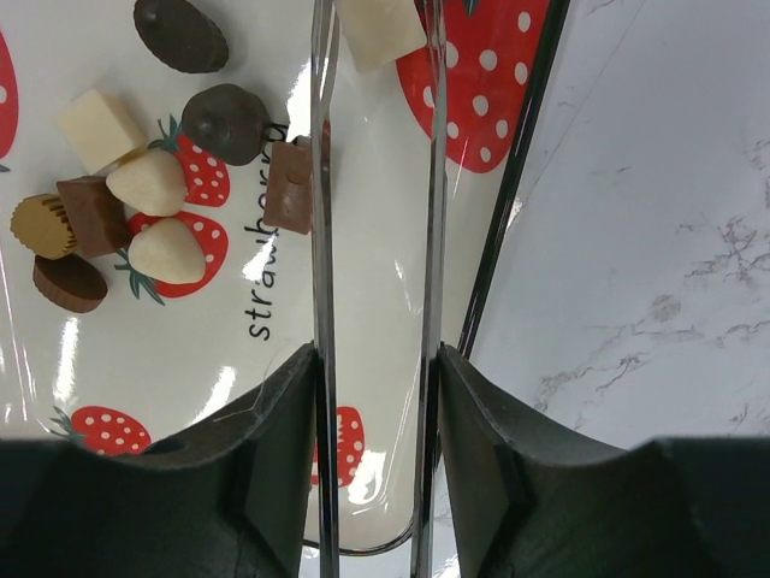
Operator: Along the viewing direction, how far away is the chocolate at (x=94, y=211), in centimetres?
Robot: 20.9 centimetres
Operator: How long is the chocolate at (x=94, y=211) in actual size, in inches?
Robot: 1.4 inches
